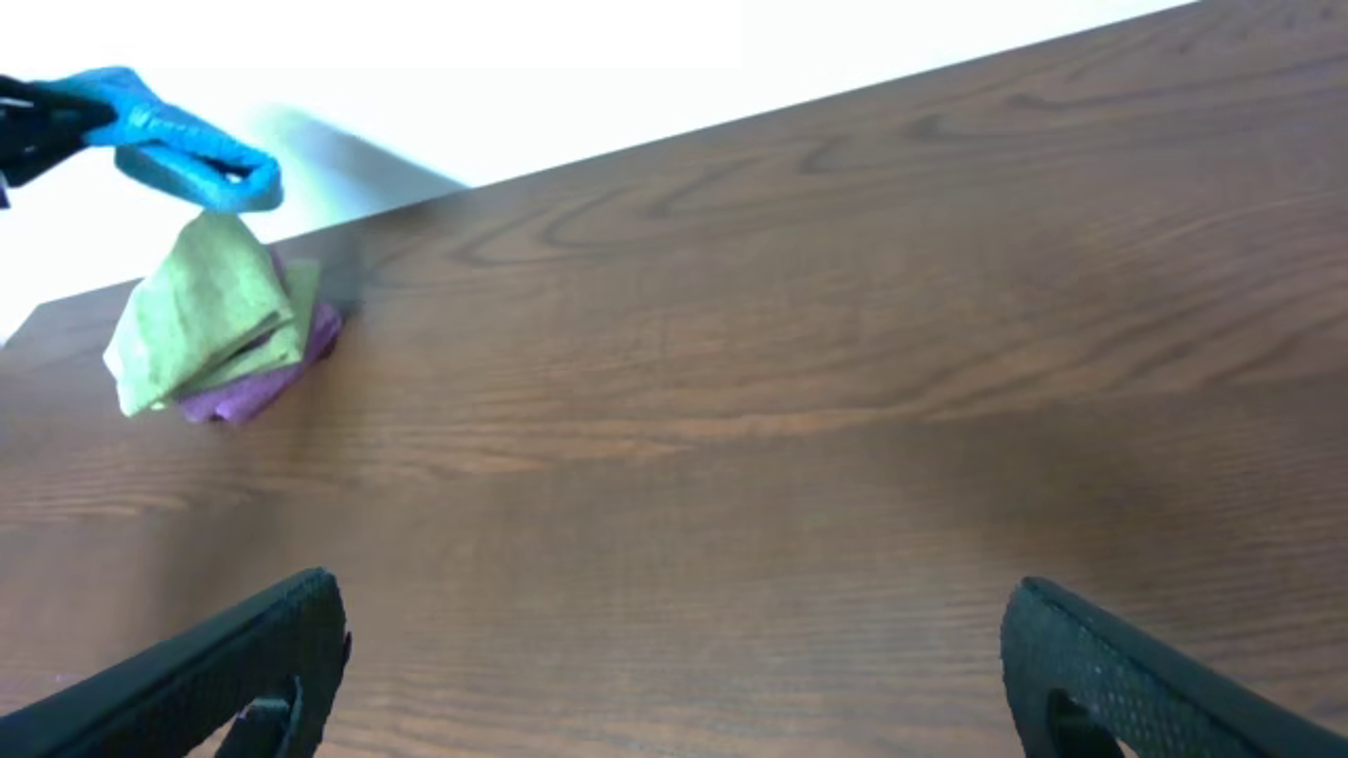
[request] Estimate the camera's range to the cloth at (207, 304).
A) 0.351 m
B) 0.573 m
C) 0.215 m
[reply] B
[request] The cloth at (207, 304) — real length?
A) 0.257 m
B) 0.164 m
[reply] B
